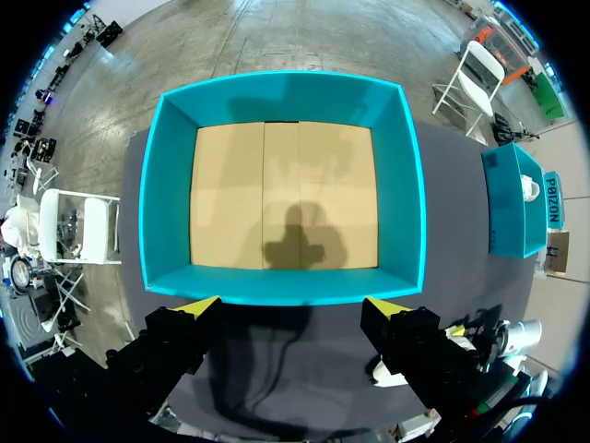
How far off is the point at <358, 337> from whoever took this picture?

34.5 centimetres.

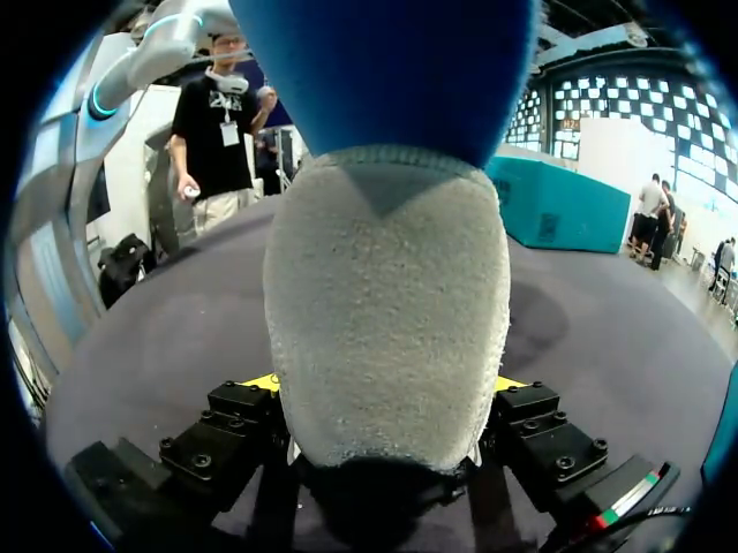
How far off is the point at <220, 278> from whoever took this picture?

25.1 centimetres.

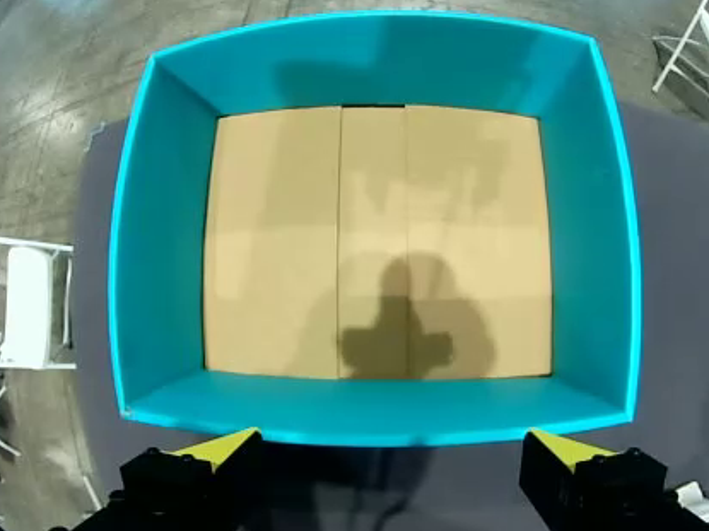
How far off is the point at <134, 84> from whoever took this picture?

124.8 centimetres.

